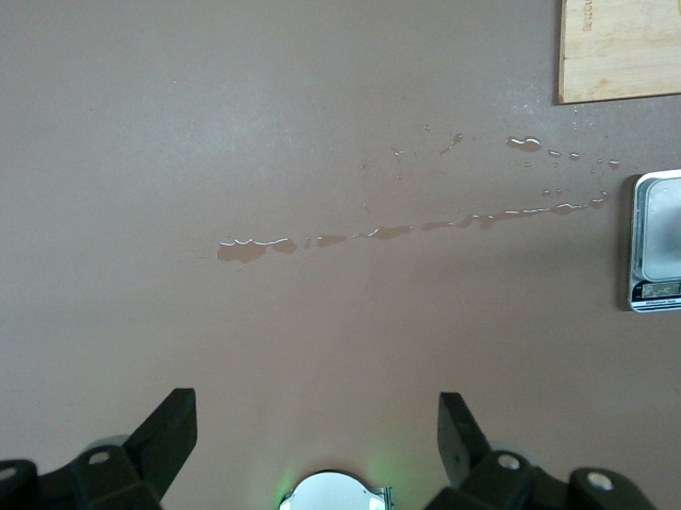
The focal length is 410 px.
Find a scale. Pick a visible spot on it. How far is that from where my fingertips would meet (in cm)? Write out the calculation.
Where the fingertips would meet: pixel (317, 415), depth ~ 16.4 cm
Scale: pixel (655, 222), depth ~ 55.0 cm
Forward = object depth - fingertip depth = 55.0 - 16.4 = 38.6 cm
Right of the fingertips ~ 43.1 cm
Down from the fingertips ~ -11.2 cm
Total distance = sqrt(forward**2 + right**2 + down**2) = sqrt(38.6**2 + 43.1**2 + (-11.2)**2) = 58.9 cm
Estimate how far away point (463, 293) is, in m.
0.629
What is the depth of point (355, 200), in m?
0.602
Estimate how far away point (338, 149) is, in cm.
58.5
